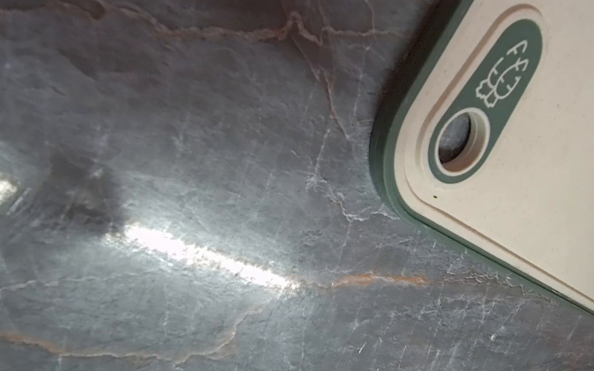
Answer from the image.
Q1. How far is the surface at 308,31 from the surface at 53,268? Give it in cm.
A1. Around 11 cm

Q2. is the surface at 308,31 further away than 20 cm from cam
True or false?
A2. False

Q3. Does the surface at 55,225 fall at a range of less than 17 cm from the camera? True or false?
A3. True

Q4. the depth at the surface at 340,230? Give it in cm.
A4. Around 16 cm

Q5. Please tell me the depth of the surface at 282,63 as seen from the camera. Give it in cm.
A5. Around 13 cm

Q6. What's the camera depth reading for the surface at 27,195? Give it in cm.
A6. Around 12 cm

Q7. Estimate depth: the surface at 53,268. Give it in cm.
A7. Around 13 cm

